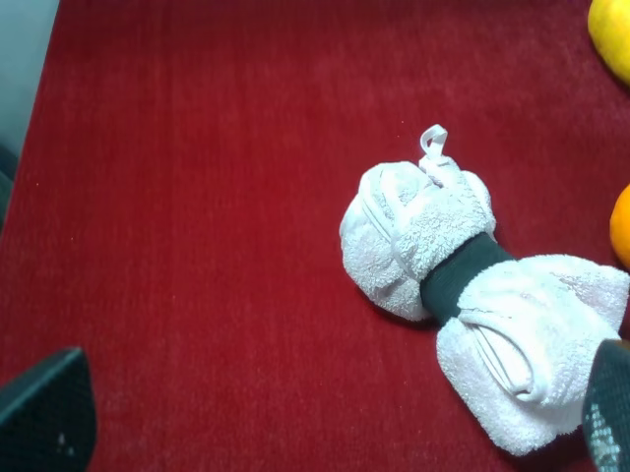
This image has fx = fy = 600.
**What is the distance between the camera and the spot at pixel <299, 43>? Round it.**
53 cm

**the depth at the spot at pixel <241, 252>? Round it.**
42 cm

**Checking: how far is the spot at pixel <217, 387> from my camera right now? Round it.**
37 cm

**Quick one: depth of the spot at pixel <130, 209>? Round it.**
44 cm

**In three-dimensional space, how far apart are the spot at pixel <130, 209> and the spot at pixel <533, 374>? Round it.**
37 cm

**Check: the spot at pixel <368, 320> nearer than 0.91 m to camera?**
yep

